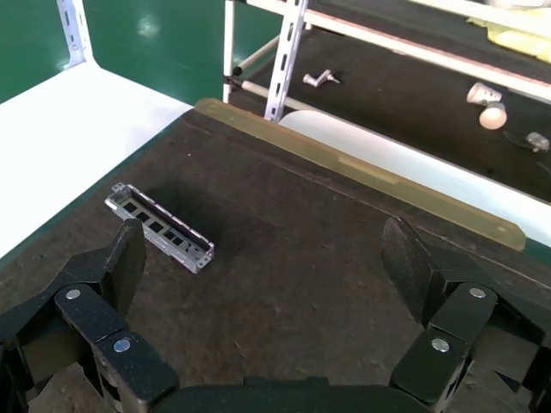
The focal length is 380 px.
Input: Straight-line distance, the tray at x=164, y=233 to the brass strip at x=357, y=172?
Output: Approx. 25.4 cm
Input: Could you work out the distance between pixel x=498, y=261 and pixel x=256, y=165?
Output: Approx. 28.8 cm
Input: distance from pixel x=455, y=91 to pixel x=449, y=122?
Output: Approx. 22.5 cm
